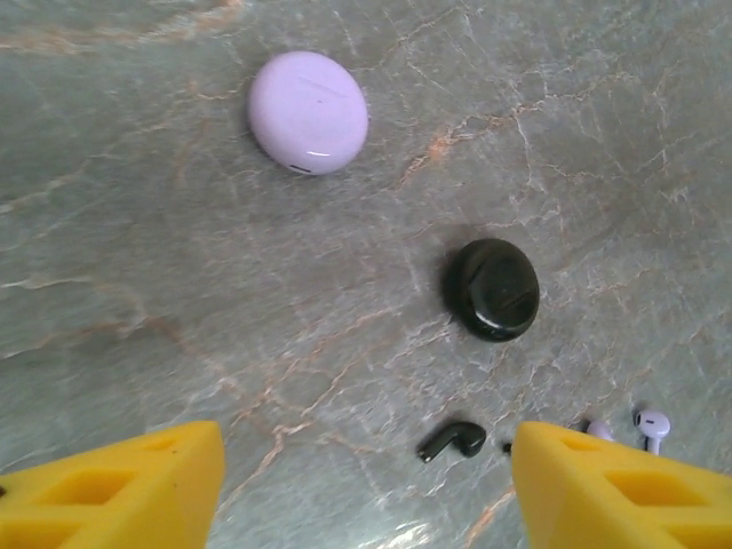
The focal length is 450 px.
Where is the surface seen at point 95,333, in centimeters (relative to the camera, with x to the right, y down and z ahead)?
(-8.9, 1.9, 15.0)

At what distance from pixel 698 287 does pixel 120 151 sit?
35.9cm

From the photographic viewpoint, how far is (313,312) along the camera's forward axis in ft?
0.606

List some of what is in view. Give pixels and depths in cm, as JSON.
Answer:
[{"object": "glossy black round case", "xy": [491, 288], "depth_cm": 20.1}, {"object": "lavender round case", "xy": [308, 111], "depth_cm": 17.3}]

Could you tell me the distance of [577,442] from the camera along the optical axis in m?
0.078

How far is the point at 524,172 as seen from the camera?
0.250 m

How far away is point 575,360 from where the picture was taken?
0.812ft

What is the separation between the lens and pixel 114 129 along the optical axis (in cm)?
16.1

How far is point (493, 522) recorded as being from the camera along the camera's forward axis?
8.25 inches

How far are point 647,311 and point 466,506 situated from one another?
17.5cm

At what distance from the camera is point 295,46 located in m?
0.198

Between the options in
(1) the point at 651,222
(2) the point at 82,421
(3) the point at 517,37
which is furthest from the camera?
(1) the point at 651,222

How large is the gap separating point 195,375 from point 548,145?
22.7 centimetres

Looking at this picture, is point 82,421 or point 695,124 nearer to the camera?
point 82,421

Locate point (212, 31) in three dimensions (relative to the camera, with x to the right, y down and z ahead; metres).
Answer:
(-0.060, -0.099, 0.182)

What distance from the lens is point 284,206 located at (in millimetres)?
185

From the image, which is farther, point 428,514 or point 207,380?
point 428,514

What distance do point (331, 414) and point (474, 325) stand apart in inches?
2.89
